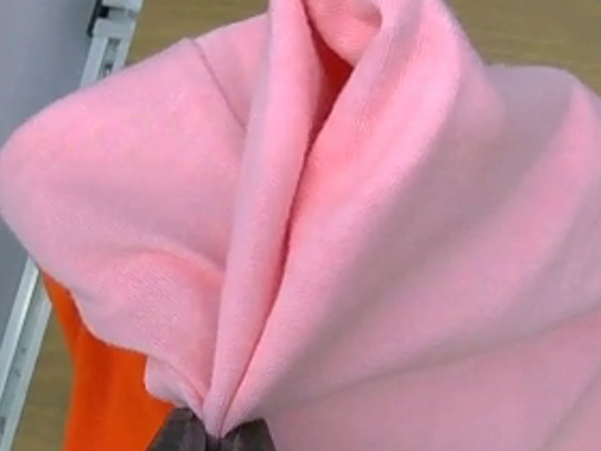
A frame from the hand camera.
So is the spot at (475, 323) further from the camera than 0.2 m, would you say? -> nope
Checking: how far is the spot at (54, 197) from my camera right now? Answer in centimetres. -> 14.8 cm
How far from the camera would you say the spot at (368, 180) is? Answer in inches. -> 5.5 in
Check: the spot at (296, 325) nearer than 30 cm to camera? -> yep
